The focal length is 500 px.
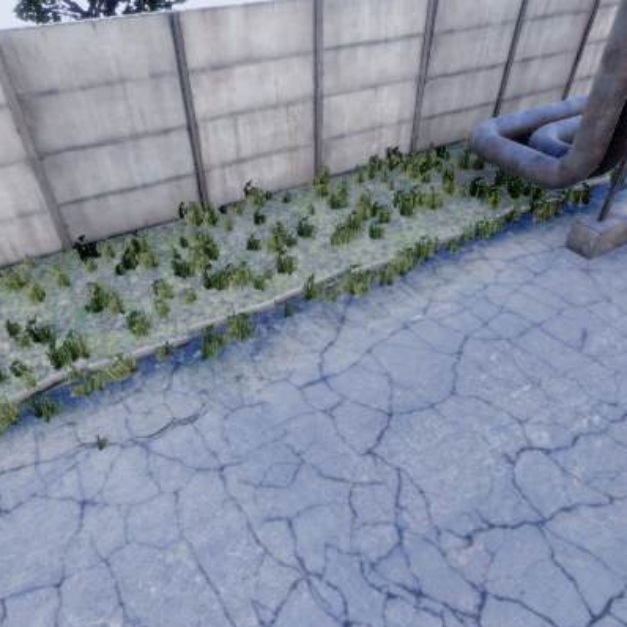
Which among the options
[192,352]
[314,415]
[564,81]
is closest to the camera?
[314,415]

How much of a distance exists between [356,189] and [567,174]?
447cm

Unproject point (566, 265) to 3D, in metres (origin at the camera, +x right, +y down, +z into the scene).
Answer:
(4.73, -0.88, 9.51)

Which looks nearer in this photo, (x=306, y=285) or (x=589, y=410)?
(x=589, y=410)

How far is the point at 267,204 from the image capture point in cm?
1152

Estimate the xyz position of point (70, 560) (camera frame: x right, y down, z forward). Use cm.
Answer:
(-259, 263, 522)

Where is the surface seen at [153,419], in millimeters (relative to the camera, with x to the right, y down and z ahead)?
(-2126, 1424, 6624)

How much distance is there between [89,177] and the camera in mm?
9538

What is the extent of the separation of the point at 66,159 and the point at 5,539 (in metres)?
6.53

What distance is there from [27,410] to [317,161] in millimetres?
8230

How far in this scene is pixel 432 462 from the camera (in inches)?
242

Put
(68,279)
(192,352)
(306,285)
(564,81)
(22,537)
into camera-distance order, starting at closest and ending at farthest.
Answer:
(22,537) → (192,352) → (306,285) → (68,279) → (564,81)

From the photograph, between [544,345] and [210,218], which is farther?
[210,218]

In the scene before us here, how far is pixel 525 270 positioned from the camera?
9.40 m

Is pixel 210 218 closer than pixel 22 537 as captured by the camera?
No

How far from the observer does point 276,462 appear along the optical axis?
243 inches

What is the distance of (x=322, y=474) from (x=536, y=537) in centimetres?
246

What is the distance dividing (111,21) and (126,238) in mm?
3550

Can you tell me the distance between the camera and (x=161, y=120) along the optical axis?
9.70m

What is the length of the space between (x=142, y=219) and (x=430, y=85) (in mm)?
7609

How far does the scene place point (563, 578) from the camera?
5.04 metres

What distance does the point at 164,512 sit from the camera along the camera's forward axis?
18.5 ft

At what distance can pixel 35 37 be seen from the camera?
805 cm
